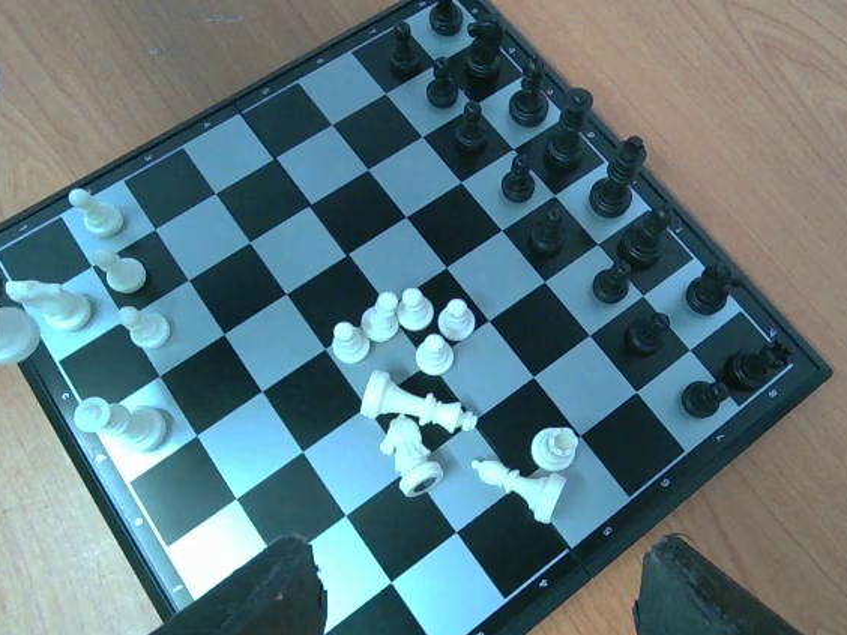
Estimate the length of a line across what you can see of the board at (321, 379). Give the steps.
Physical size ~ 28.3 cm
Endpoints: (123, 547), (613, 133)
Size in pixels = sqrt((613 - 123)**2 + (547 - 133)**2) = 641 px
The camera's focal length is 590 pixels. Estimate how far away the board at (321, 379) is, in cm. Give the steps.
Depth = focal length * physical size / size in pixels = 590 * 28.3 / 641 = 26.0 cm
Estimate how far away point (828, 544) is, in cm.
25.2
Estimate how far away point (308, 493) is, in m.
0.236
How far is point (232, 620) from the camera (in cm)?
6.3
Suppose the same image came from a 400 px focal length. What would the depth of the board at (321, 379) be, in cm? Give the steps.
Depth = focal length * physical size / size in pixels = 400 * 28.3 / 641 = 17.7 cm
